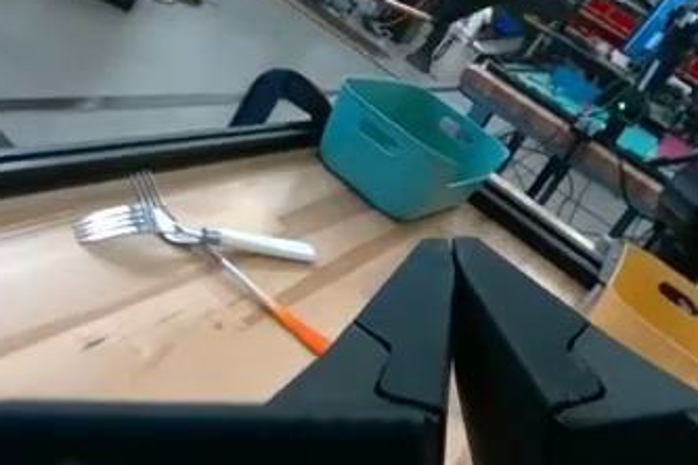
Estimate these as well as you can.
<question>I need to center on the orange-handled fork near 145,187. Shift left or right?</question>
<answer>left</answer>
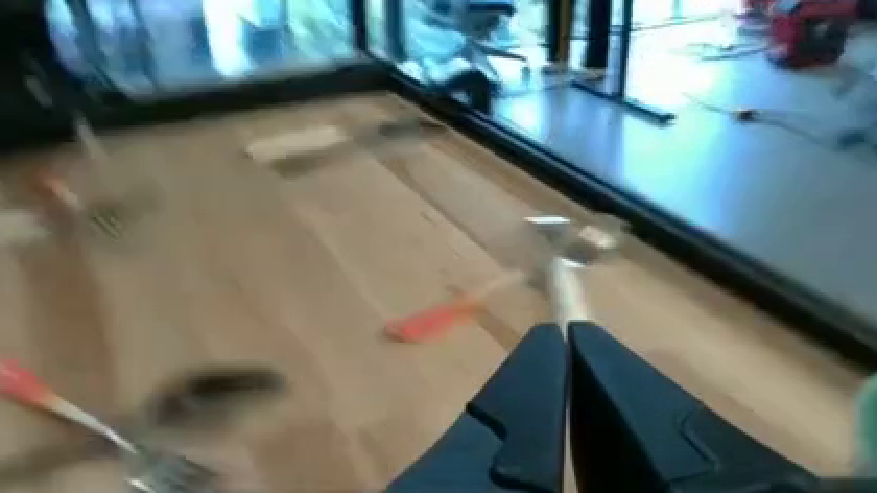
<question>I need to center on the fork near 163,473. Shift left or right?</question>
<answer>left</answer>
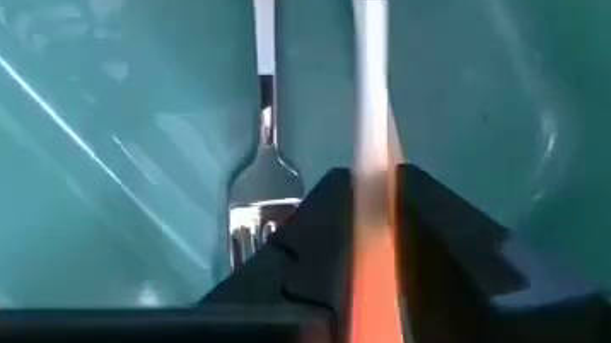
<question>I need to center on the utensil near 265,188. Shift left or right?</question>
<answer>left</answer>
